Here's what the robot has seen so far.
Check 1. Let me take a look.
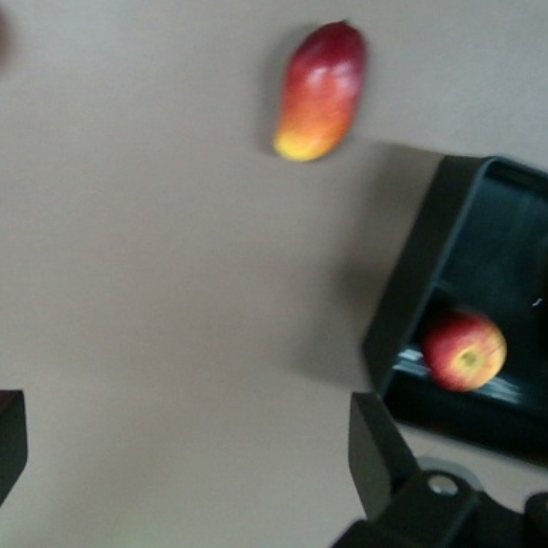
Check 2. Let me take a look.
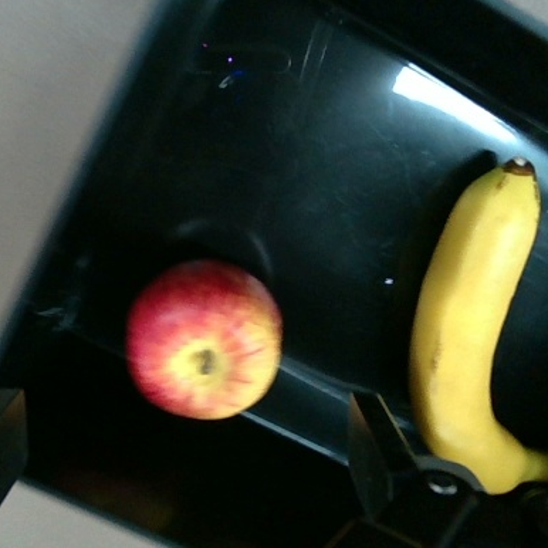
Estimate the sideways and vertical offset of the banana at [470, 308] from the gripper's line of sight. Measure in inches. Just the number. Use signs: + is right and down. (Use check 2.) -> 5.0, -0.3
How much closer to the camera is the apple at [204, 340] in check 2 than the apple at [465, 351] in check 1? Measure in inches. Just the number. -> 9.9
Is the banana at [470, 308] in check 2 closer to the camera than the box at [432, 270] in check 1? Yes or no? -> Yes.
